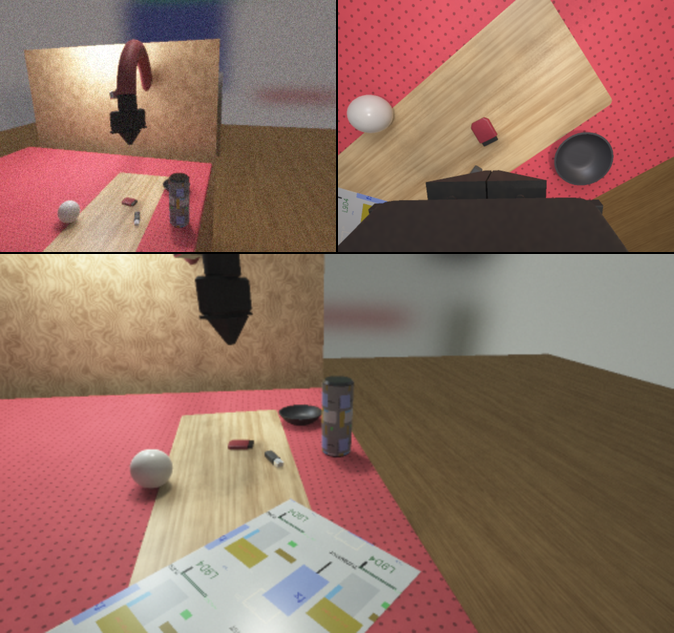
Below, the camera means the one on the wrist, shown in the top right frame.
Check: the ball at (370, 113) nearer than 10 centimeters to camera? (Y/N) N
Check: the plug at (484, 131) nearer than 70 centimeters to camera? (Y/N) Y
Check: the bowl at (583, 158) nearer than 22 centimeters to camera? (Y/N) N
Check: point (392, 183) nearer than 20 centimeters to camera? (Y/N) N
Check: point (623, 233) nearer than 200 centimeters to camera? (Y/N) Y
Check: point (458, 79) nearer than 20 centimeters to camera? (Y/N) N
